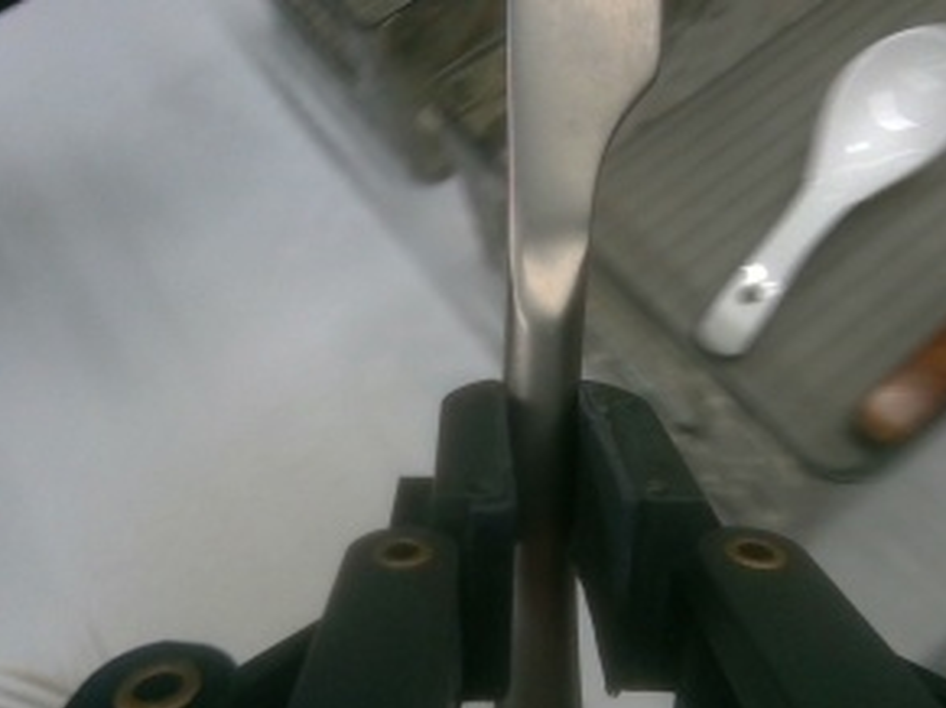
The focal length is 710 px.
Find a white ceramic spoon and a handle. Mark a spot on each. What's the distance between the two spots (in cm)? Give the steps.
White ceramic spoon: pixel (911, 89), depth ≈ 23.3 cm
Handle: pixel (733, 319), depth ≈ 22.3 cm
Gap in the image plane ≈ 10.1 cm
Depth gap = 23.3 − 22.3 = 1.0 cm
Total distance = √(gap in the image plane² + depth gap²) = √(10.1² + 1.0²) = 10.1 cm
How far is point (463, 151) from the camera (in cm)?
19.8
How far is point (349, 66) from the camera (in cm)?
28.2
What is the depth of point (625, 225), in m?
0.26
